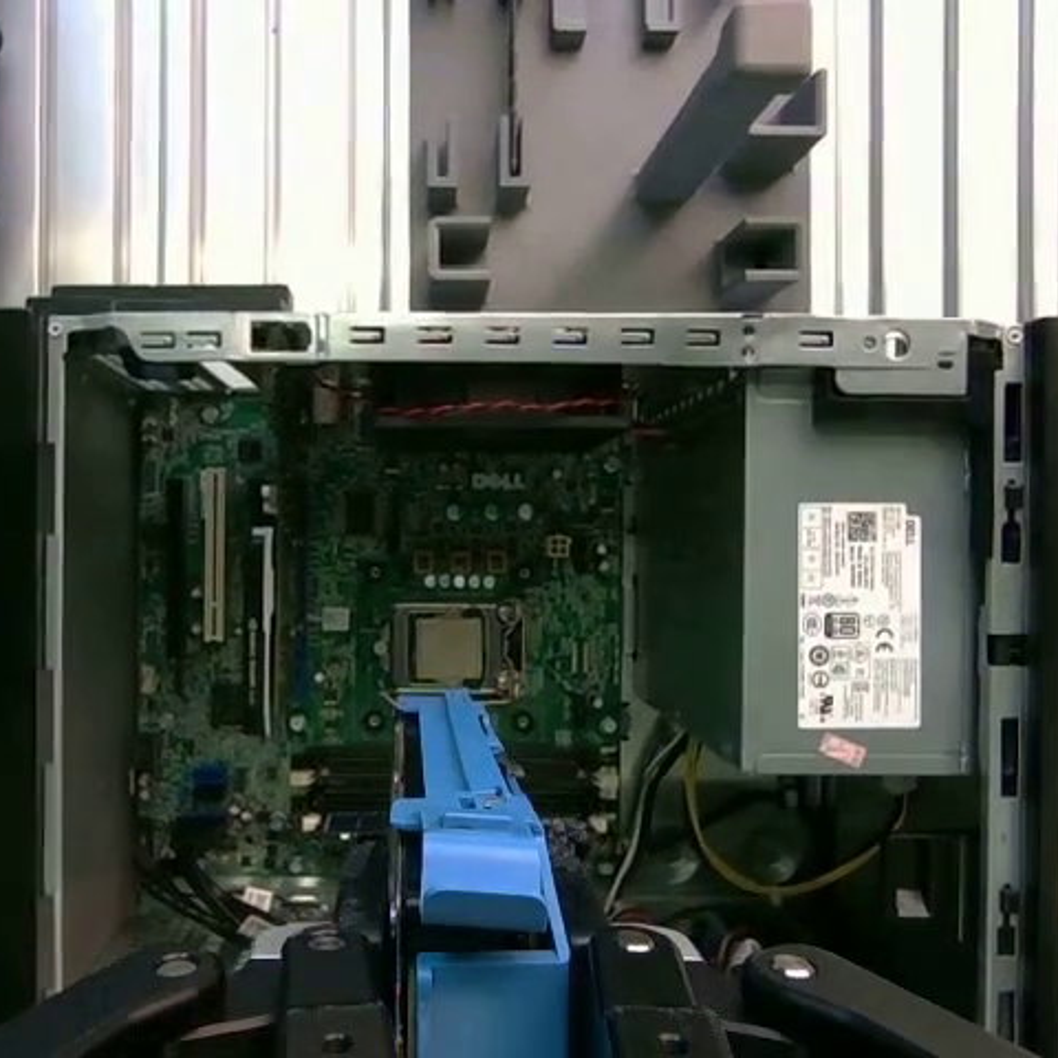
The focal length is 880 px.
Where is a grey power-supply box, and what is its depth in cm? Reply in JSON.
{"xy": [805, 574], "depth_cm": 29.8}
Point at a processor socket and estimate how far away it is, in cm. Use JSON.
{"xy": [441, 644], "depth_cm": 43.4}
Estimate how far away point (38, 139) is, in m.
0.455
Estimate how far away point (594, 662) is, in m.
0.440
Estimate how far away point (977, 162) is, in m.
0.453
